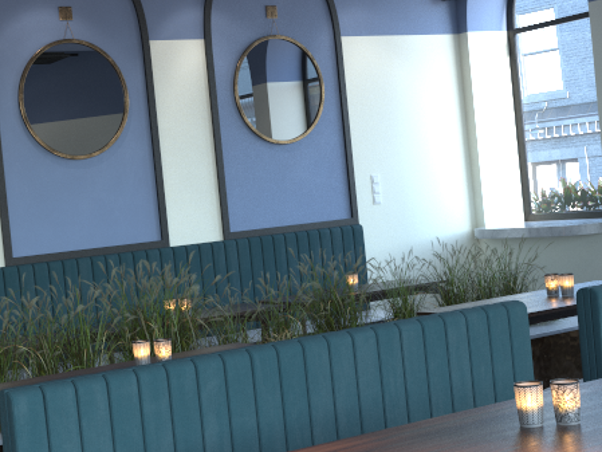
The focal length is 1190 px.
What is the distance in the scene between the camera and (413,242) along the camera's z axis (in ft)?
33.3

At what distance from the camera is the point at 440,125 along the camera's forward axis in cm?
1035

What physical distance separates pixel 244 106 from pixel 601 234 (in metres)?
2.93

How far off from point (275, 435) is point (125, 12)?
17.0ft

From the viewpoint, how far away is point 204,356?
13.1 feet

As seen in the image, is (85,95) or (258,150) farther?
(258,150)

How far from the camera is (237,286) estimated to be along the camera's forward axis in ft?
29.5

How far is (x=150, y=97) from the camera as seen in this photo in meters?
8.67

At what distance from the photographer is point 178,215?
8805 mm

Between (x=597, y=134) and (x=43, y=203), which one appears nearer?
(x=43, y=203)

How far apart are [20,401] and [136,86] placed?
5319 mm

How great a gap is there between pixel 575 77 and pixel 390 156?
1.67m

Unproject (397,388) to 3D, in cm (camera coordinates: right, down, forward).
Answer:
(35, 59, 442)

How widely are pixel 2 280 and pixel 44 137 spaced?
1059 millimetres

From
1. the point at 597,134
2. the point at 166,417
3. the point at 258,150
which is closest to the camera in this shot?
the point at 166,417

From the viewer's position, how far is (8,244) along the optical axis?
26.2ft

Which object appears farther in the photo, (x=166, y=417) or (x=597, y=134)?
(x=597, y=134)

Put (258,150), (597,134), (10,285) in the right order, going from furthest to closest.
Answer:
1. (597,134)
2. (258,150)
3. (10,285)

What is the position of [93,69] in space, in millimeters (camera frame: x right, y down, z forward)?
(-1486, -1125, 8413)

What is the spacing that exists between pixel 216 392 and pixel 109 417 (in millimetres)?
403

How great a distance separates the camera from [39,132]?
815 cm

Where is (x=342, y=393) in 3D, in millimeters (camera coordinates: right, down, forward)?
(144, 596, 4265)

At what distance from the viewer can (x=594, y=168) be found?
33.2ft
